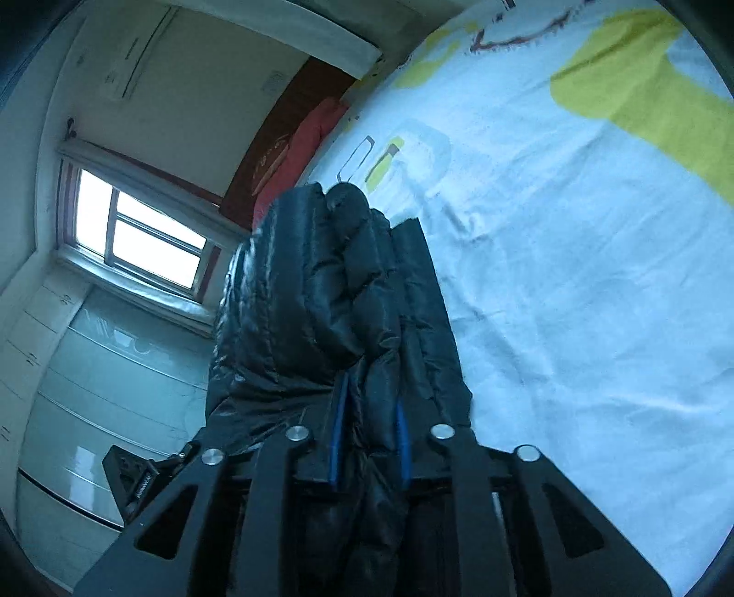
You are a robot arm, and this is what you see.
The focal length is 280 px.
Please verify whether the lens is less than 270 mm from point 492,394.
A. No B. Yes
B.
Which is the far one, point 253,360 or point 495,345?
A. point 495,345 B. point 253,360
B.
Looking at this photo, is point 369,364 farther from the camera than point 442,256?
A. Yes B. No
B.
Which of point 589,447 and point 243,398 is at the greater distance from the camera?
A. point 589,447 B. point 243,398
B.
